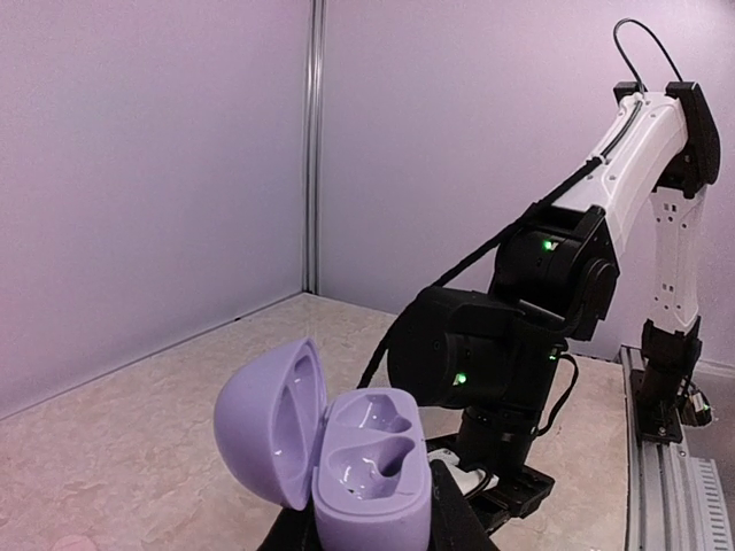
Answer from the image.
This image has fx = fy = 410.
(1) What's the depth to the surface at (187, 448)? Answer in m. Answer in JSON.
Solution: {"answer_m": 0.41}
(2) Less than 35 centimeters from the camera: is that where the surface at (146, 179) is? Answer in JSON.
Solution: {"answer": false}
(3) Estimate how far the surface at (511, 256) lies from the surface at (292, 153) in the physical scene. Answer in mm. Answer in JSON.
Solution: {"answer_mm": 730}
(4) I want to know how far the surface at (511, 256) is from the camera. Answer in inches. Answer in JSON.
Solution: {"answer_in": 11}
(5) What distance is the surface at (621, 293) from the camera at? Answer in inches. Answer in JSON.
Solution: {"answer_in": 26}
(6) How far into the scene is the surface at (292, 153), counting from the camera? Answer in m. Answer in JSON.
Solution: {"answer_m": 0.89}
